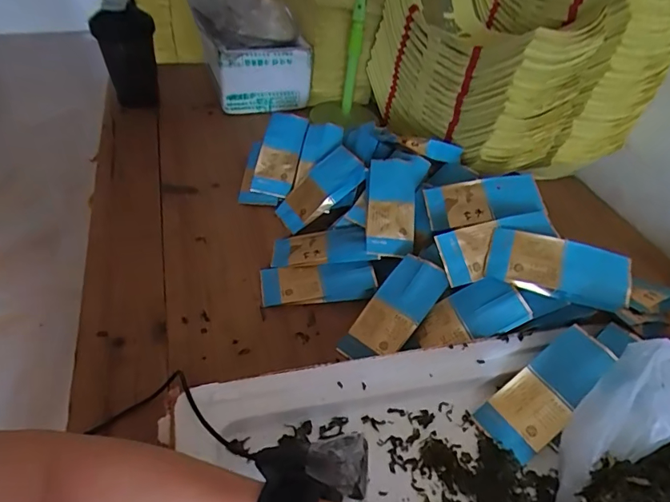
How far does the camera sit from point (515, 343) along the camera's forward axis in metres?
0.44

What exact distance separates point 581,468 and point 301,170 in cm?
47.2

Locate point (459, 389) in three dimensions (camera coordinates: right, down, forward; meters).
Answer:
(0.116, 0.129, 0.426)

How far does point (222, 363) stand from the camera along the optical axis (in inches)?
17.94

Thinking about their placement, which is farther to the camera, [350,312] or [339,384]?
[350,312]

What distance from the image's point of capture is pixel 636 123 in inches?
25.70

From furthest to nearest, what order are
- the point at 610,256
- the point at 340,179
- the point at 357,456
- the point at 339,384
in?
the point at 340,179, the point at 610,256, the point at 339,384, the point at 357,456

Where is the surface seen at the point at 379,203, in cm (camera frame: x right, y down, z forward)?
(5.4, -5.7, 54.7)

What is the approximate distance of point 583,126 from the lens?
628 millimetres

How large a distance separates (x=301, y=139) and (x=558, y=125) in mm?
357

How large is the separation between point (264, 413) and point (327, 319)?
14.5 cm

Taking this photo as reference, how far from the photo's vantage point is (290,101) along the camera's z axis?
2.841 ft

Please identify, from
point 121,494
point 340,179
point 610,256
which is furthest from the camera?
point 340,179

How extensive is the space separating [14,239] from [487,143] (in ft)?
4.24

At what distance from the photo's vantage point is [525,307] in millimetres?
440

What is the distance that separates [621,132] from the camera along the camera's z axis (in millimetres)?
658

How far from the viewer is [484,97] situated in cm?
59.1

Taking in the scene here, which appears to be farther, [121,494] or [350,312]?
[350,312]

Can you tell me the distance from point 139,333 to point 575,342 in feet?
1.37

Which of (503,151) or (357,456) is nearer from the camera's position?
(357,456)

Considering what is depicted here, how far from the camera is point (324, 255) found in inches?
21.57

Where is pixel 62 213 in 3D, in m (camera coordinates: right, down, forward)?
(-0.819, -0.114, 1.372)

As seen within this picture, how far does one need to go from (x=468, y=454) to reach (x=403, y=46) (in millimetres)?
622
